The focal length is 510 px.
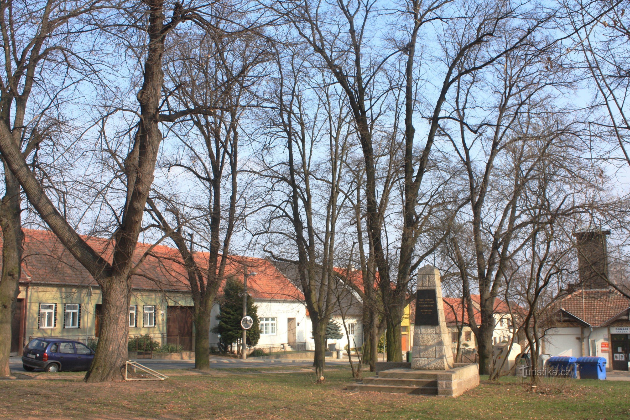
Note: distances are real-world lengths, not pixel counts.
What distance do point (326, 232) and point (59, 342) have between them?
10.9m

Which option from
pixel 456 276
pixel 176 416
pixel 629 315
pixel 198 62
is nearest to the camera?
pixel 176 416

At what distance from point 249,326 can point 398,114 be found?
50.6 feet

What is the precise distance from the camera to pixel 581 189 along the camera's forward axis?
11.8m

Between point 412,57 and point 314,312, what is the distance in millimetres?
10645

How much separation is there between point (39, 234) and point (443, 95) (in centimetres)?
2314

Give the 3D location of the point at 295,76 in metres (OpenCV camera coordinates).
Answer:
(-0.81, -5.52, 21.00)

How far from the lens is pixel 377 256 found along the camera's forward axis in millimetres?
18438

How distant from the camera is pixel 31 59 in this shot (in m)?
11.6

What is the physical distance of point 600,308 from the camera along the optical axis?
121ft

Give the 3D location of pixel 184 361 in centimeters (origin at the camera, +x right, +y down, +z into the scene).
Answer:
(-680, 790, 2652)

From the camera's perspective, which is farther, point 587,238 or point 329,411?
point 587,238

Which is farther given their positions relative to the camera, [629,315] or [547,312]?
[629,315]

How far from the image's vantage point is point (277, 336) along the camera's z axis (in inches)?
1623

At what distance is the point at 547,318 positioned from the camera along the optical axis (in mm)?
20047

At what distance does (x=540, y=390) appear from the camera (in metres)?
12.1

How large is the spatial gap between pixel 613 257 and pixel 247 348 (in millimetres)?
28050

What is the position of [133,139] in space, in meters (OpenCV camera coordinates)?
(-4.49, -1.75, 12.62)

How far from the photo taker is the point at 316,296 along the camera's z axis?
23406mm

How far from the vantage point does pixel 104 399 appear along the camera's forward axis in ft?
31.1

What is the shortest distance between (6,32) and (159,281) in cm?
764

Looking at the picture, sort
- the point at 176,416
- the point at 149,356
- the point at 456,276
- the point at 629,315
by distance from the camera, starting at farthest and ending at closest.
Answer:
the point at 629,315
the point at 149,356
the point at 456,276
the point at 176,416
